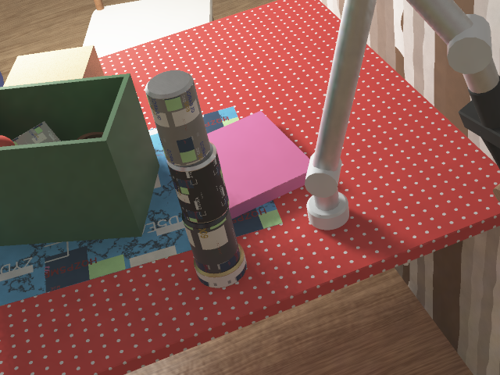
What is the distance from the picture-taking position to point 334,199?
3.932ft

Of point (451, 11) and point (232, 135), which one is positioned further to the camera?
point (232, 135)

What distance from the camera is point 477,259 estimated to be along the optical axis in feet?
4.890

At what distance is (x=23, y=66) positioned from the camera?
1.660 m

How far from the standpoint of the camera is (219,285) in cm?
115.4

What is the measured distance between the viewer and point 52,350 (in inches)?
44.19

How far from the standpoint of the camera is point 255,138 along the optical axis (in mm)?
1406

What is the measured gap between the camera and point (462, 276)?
159.9 centimetres

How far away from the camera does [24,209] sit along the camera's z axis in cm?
126.1

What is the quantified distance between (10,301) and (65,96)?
38.5 centimetres

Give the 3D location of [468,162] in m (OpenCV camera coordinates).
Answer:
(0.397, -0.046, 1.295)

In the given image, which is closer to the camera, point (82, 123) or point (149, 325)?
point (149, 325)

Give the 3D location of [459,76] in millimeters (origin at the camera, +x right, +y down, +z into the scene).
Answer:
(382, -201, 1295)

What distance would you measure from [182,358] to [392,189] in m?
0.903

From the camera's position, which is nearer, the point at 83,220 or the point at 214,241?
the point at 214,241

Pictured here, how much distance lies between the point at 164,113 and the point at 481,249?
81.3cm

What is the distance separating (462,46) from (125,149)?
60.1cm
